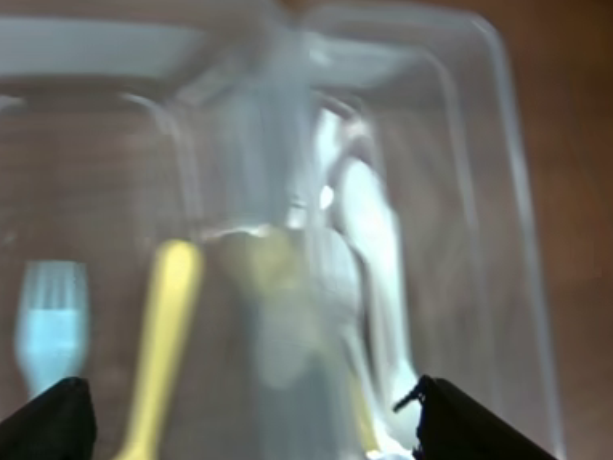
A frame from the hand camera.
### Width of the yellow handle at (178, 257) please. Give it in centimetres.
2 centimetres.

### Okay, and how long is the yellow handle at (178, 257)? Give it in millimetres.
108 millimetres.

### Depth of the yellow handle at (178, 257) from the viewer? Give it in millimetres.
273 millimetres.

